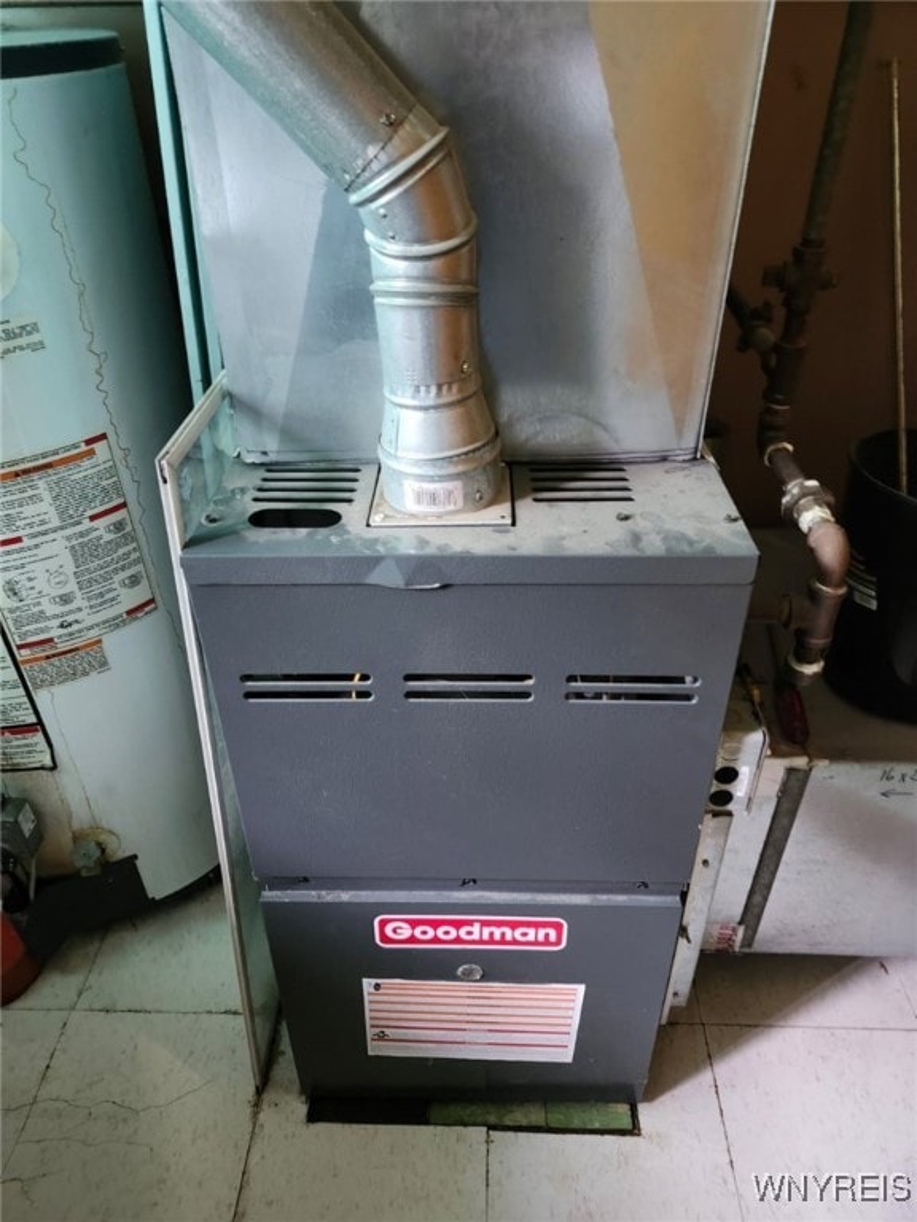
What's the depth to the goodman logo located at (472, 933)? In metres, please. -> About 1.225 m
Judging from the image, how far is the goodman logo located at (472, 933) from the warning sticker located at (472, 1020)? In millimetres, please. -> About 147 mm
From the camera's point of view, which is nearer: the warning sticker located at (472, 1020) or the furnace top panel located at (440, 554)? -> The furnace top panel
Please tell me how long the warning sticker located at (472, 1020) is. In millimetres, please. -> About 233 mm
